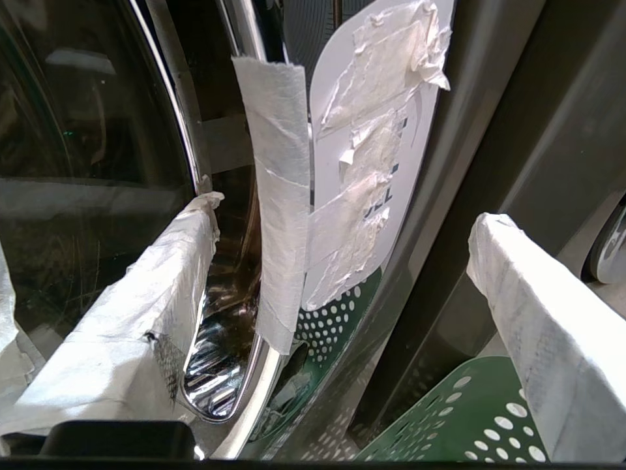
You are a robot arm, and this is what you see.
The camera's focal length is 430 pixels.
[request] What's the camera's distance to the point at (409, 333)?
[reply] 35.5 centimetres
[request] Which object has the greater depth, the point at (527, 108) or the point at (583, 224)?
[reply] the point at (583, 224)
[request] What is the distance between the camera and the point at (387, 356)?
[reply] 38.8 centimetres
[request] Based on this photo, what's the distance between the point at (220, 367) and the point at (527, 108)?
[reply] 20.2 centimetres
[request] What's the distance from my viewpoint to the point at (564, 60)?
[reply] 19.2 centimetres
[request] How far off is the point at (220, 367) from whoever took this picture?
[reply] 21.6 centimetres
